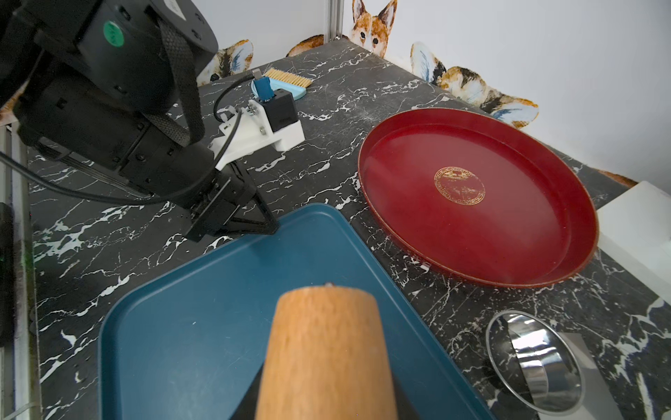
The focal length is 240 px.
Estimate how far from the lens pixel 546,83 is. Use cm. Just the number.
40.0
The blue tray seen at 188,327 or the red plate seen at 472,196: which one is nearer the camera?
blue tray
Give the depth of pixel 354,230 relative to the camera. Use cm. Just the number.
29.2
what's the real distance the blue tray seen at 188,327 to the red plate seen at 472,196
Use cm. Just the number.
38.1
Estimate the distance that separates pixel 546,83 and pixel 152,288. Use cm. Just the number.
64.8
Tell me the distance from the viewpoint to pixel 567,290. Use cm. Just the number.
26.2
